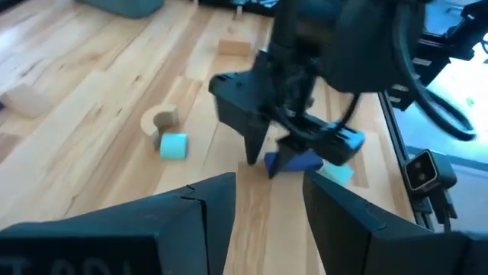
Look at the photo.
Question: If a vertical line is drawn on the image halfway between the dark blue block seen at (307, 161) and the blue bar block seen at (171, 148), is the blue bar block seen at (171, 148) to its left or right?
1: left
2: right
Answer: 1

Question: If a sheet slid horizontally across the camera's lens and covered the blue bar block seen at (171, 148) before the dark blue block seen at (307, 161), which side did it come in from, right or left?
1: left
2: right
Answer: 1

